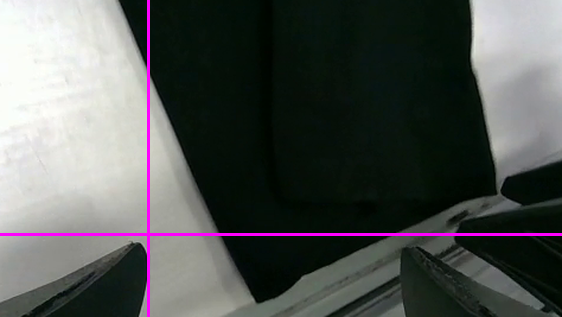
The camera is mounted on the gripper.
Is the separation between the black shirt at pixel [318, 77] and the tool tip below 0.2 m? Yes
